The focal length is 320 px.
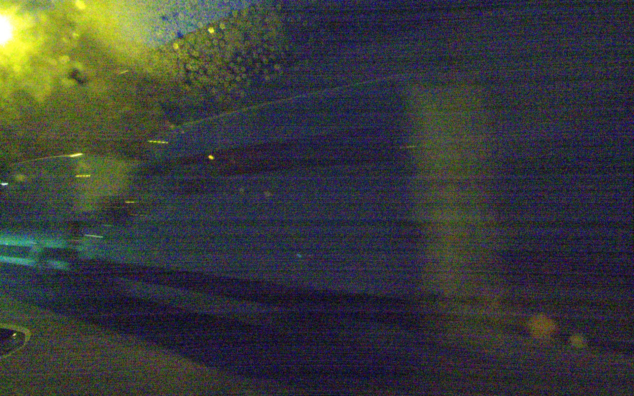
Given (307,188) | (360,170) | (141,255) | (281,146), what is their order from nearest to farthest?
(360,170) < (307,188) < (281,146) < (141,255)

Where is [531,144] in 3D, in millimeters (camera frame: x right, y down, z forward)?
(4911, -1317, 7451)

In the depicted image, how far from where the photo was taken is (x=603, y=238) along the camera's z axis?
267 inches

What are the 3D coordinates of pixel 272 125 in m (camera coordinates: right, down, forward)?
(-0.46, -0.78, 3.32)

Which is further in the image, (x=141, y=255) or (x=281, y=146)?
(x=141, y=255)

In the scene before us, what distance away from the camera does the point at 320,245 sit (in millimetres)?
2833

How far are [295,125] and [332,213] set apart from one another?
0.95 meters

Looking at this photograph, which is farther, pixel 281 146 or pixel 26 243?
pixel 26 243

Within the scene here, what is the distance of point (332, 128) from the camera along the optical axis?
2.94 m

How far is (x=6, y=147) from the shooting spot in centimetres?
1665

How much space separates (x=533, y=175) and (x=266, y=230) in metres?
6.99

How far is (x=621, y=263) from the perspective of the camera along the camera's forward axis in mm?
6605

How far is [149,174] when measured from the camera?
434 centimetres

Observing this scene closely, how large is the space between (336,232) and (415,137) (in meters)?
0.98

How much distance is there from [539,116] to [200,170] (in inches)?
295

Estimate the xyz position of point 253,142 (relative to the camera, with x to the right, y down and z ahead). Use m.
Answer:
(-0.67, -0.63, 3.42)

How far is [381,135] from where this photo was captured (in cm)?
268

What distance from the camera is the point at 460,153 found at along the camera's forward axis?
9.17ft

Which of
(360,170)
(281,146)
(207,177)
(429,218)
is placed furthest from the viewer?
(207,177)

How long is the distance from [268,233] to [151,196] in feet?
6.88

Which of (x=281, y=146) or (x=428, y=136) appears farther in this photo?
(x=281, y=146)

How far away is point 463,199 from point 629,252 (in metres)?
6.56

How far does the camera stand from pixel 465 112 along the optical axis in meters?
3.15
